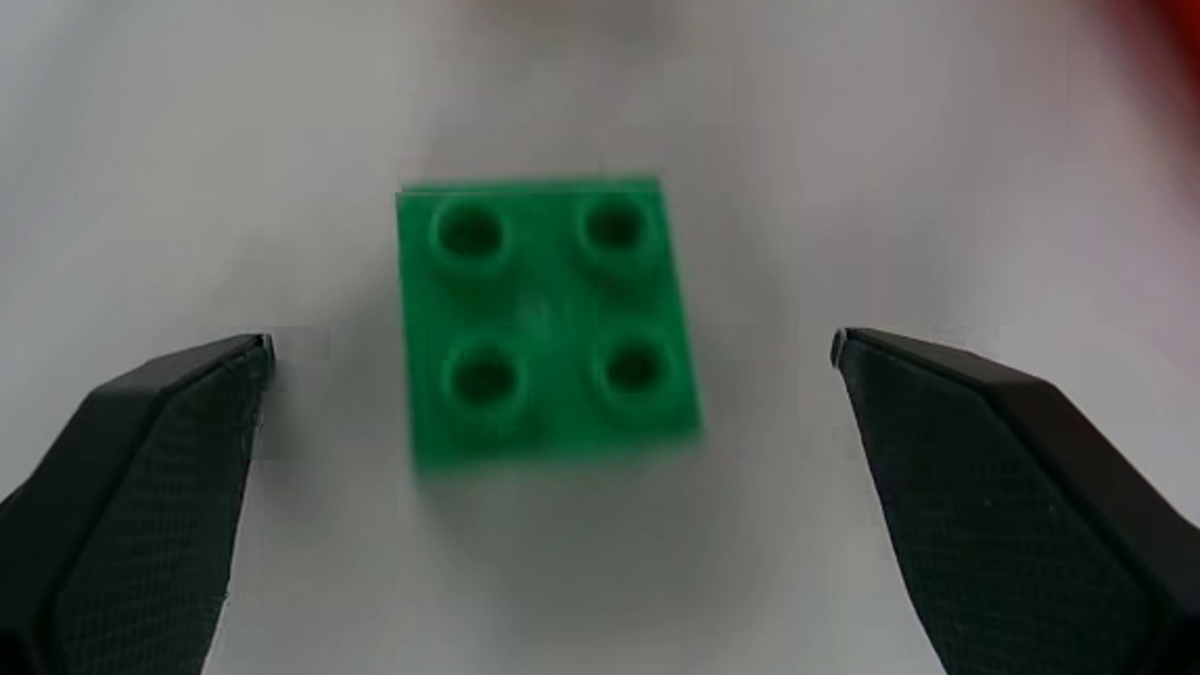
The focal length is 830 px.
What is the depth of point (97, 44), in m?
0.113
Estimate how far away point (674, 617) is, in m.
0.095
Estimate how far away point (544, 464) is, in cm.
10.3
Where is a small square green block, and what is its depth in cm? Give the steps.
Location: (546, 345)
Edges: (533, 182), (559, 457)
Size in pixels = sqrt((559 - 533)**2 + (457 - 182)**2) = 276 px
Real size ~ 3.1 cm
Distance from the camera = focal length * real size / size in pixels = 830 * 3.1 / 276 = 9.3 cm
